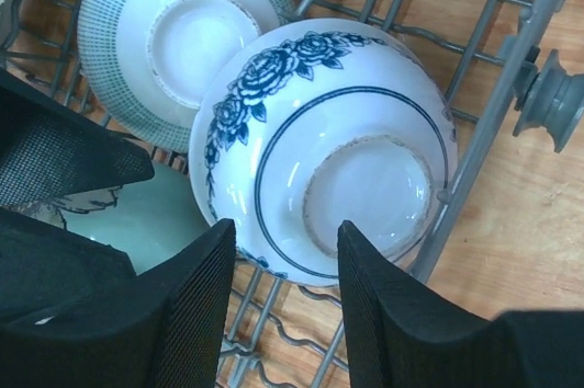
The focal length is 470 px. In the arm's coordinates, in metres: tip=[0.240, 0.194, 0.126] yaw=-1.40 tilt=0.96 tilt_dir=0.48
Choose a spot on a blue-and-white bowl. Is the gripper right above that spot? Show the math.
Blue-and-white bowl: at (323, 144)
Spot straight below the gripper: (300, 227)
Gap right in the image ≈ 0.009 m
Gap up in the image ≈ 0.028 m
Image right, in the arm's axes = (cos(yaw), sin(yaw)) = (cos(-1.40), sin(-1.40)) = (0.170, -0.985)
Image up, in the arm's axes = (-sin(yaw), cos(yaw)) = (0.985, 0.170)
Move = gap right * image right + gap up * image up = 0.009 * (0.170, -0.985) + 0.028 * (0.985, 0.170) = (0.029, -0.004) m
Goal = tip + move = (0.240, 0.194) + (0.029, -0.004) = (0.269, 0.190) m
Distance to move = sqrt(0.029^2 + (-0.004)^2) = 0.029 m
Lined up (within 0.02 m)? 0.029 >= 0.02, so no
